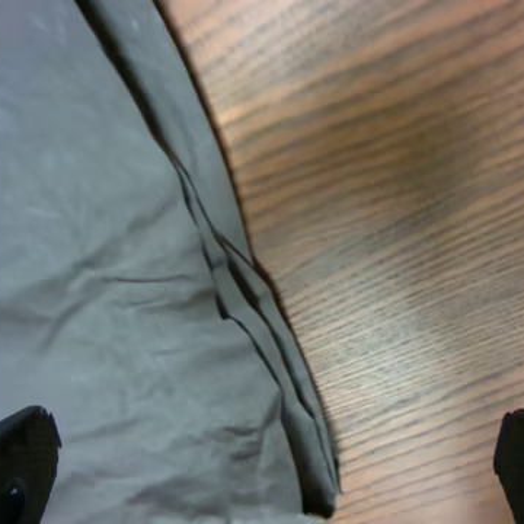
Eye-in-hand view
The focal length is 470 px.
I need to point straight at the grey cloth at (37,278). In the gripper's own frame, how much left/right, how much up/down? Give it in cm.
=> left by 12.2 cm / down by 3.6 cm
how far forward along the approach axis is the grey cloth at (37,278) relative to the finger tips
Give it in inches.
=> 5.5 in
